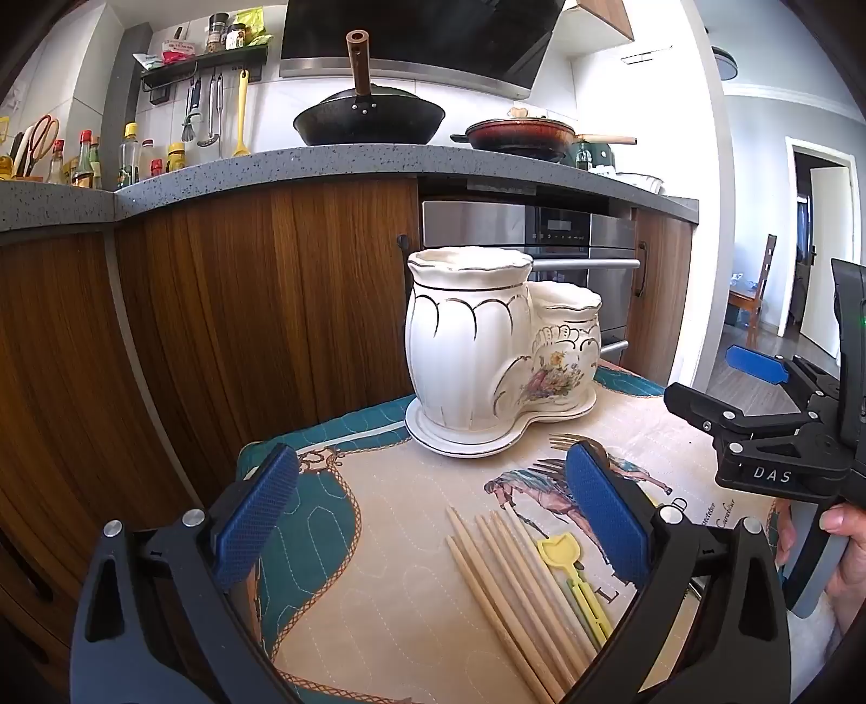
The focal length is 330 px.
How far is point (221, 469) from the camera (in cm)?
46.7
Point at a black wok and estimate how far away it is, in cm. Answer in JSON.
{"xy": [368, 125], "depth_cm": 55.0}
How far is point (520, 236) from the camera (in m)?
0.557
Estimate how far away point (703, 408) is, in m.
0.128
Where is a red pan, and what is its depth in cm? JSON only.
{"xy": [519, 135], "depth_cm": 69.9}
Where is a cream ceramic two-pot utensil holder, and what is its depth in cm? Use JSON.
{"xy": [487, 352], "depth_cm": 20.1}
